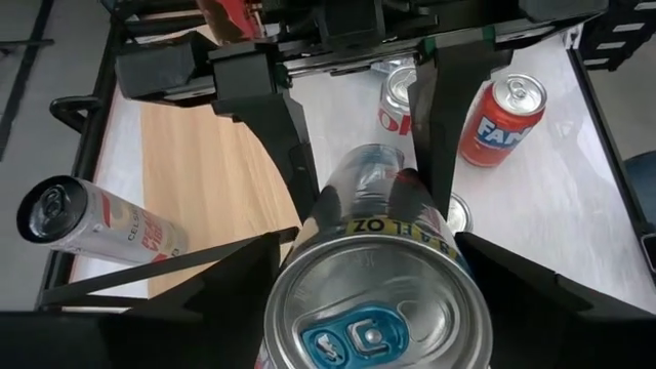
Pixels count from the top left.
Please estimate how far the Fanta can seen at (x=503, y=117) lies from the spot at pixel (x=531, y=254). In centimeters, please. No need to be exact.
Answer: 17 centimeters
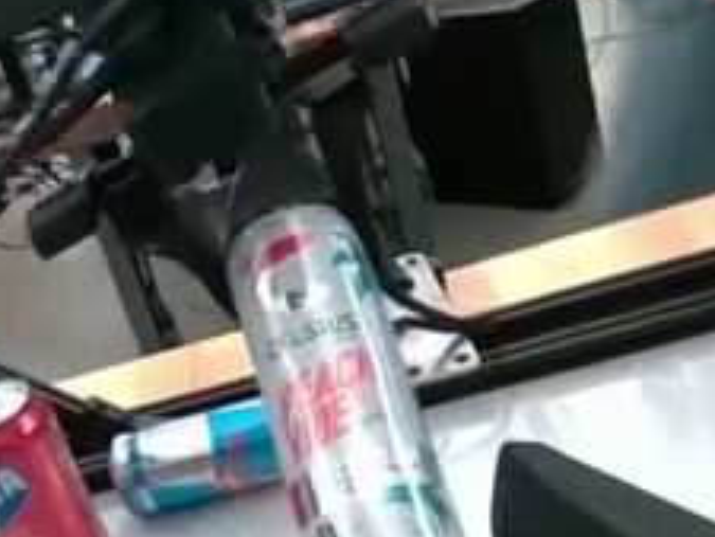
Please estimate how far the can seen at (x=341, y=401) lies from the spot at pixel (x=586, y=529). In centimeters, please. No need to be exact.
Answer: 29 centimeters
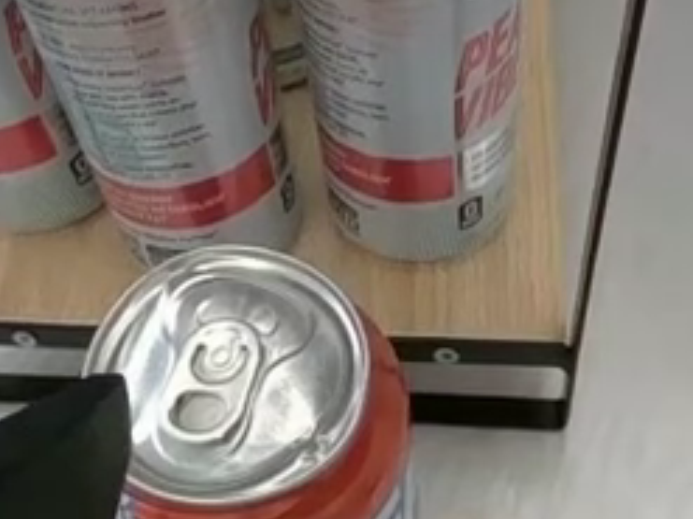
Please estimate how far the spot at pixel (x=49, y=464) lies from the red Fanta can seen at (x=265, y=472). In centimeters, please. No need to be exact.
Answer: 7 centimeters
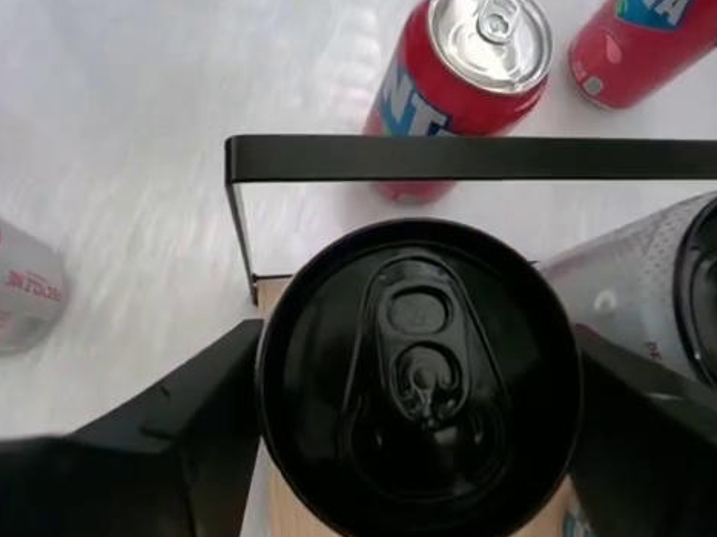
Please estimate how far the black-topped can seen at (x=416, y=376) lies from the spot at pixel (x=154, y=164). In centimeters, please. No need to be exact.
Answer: 25 centimeters
